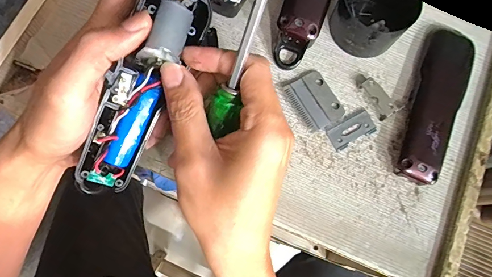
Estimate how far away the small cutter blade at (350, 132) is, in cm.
28.9
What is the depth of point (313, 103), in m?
0.292
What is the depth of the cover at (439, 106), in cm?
28.8
